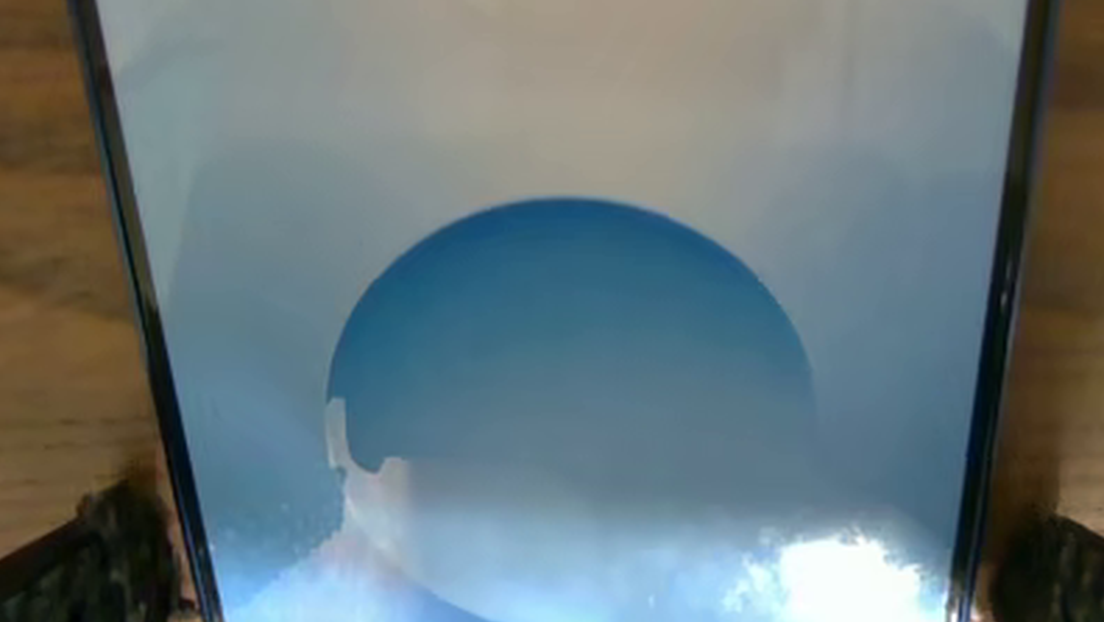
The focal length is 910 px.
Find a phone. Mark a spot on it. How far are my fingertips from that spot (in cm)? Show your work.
Where the fingertips would meet: at (578, 567), depth ≈ 9.5 cm
Phone: at (570, 93), depth ≈ 7.5 cm
Ahead = object depth - fingertip depth = 7.5 - 9.5 = -2.0 cm
Right of the fingertips ≈ 0.0 cm
Down from the fingertips ≈ -4.6 cm
Total distance = √(ahead² + right² + down²) = √((-2.0)² + 0.0² + (-4.6)²) = 5.0 cm
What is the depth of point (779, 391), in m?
0.084
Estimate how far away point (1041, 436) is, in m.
0.091
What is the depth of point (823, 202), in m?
0.078
